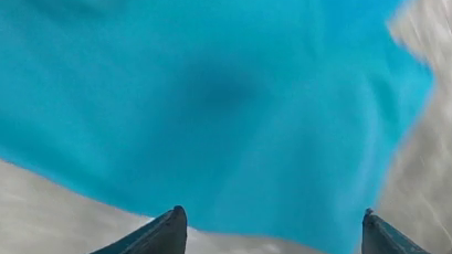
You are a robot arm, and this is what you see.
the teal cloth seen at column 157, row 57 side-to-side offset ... left by 71 mm
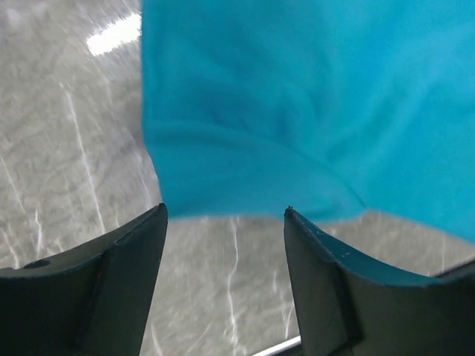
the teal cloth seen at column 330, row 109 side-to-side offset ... right by 72 mm
